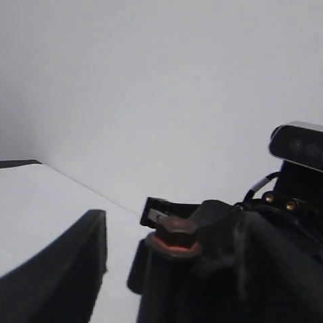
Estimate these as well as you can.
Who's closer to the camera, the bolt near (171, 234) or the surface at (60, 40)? The bolt near (171, 234)
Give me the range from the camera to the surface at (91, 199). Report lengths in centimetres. 73 cm
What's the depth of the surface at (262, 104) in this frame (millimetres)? 637 mm
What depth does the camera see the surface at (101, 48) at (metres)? 0.81 m
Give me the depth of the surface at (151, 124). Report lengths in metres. 0.77 m
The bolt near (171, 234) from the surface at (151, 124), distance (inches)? 26 in
